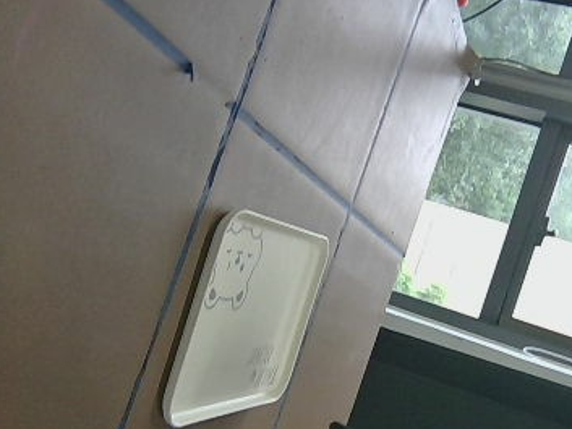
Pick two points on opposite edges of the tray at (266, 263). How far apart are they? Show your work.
Physical size ≈ 22.7 cm
Edges: (217, 416), (279, 222)
Size in the image = sqrt((279 - 217)^2 + (416 - 222)^2) = 204 px
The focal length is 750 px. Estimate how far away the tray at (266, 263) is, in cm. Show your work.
Distance = focal length * physical size / size in the image = 750 * 22.7 / 204 = 83.5 cm
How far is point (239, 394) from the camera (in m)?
0.89
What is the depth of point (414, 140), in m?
1.26
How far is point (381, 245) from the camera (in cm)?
128.3
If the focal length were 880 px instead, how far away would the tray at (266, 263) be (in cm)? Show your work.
Distance = focal length * physical size / size in the image = 880 * 22.7 / 204 = 97.9 cm
